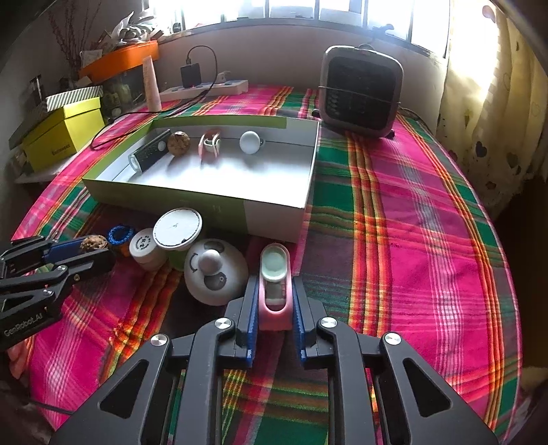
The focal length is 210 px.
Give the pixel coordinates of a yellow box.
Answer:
(62, 134)

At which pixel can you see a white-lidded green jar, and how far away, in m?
[177, 229], 0.121 m

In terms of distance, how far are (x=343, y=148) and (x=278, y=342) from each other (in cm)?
23.4

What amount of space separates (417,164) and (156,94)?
0.53 m

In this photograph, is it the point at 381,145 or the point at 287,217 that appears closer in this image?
the point at 287,217

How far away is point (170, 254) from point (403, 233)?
183 millimetres

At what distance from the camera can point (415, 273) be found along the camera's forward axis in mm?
133

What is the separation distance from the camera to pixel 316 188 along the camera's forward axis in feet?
0.63

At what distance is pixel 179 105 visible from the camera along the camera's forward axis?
1.281ft

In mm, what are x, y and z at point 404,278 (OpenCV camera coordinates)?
(97, 36, 130)

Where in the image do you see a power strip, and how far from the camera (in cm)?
(230,88), 40.7 cm

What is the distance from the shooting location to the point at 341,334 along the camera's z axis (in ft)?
0.23

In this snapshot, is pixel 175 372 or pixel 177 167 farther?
pixel 177 167

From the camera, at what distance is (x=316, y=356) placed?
2.56 inches

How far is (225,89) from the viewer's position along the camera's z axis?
41.1 cm

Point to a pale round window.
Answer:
[274, 265]

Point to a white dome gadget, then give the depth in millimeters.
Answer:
(214, 270), 114 millimeters

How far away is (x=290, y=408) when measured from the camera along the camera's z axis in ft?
0.27

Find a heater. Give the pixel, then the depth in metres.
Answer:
(360, 91), 0.224 metres

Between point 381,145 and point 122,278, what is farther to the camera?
point 381,145

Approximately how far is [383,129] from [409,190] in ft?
0.38

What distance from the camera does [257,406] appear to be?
83mm

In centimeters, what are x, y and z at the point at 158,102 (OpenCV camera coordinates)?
(-26.6, -29.8, 37.5)
